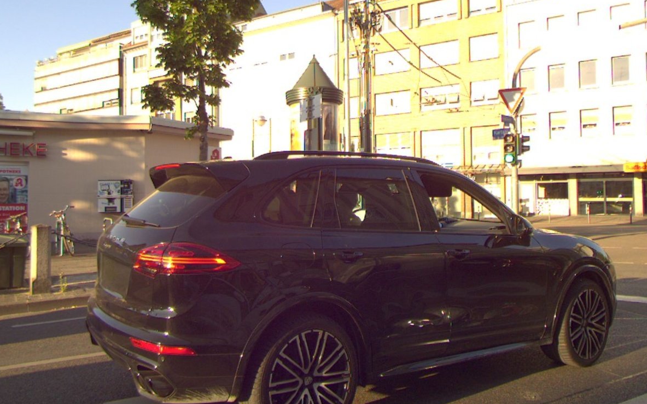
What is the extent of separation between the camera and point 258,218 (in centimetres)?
317

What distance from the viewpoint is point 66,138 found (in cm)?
1717

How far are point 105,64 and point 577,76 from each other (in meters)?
47.8

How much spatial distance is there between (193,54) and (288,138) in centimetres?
556

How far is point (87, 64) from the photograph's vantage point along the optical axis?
60.8 meters

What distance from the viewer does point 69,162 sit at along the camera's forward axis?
1724cm

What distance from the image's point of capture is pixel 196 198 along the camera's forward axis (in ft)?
10.4

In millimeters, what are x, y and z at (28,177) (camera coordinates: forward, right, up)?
(16692, -9502, 752)

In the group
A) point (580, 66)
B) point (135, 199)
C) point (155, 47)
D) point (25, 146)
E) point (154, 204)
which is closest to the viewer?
point (154, 204)

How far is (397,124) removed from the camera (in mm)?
42176

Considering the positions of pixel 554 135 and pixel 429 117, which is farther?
pixel 429 117

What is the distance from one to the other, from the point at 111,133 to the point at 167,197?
51.7 ft

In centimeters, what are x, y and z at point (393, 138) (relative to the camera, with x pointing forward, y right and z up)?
(4248, 541, 482)

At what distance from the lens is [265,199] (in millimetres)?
3346

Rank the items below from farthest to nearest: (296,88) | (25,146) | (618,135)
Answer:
(618,135)
(25,146)
(296,88)

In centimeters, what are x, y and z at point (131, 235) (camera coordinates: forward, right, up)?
(305, -111, -18)

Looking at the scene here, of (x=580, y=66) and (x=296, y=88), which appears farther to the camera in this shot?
(x=580, y=66)

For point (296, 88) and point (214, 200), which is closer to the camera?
point (214, 200)

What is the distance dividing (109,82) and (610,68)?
160 ft

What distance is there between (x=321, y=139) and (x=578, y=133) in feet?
87.0

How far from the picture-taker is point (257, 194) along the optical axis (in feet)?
10.7

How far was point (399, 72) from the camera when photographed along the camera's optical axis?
138 feet

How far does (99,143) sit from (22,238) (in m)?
9.82
